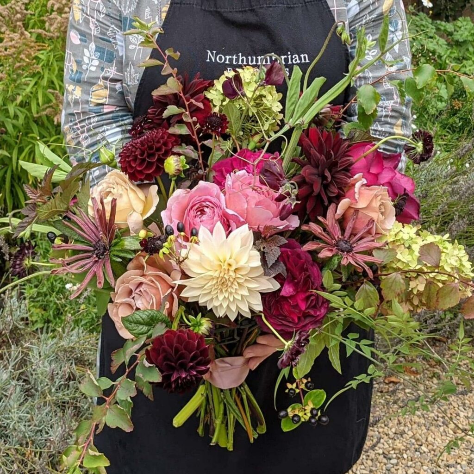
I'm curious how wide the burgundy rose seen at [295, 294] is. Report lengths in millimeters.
74 mm
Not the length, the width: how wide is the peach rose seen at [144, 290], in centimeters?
9.5 cm
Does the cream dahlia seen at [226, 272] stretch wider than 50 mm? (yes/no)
yes
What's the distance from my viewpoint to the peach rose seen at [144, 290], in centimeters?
90.7 cm
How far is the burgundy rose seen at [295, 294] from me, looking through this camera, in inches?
35.8 in
